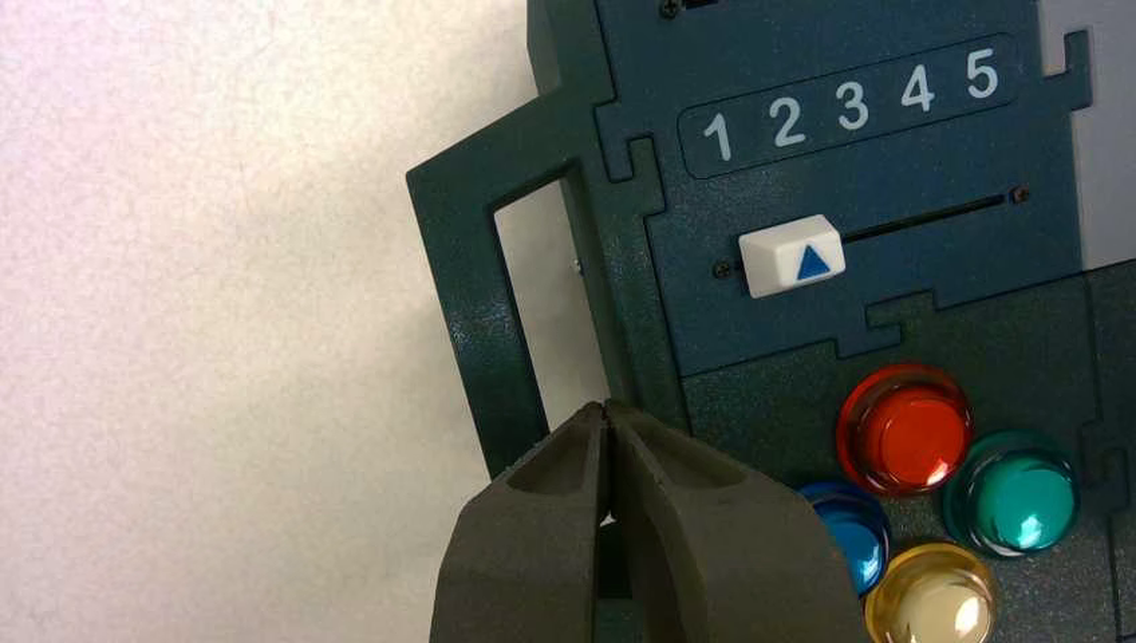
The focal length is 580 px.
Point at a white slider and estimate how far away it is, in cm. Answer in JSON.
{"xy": [792, 253], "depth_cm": 11.6}
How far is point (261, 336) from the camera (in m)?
0.211
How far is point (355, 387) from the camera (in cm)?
21.7
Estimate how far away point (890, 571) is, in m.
0.143
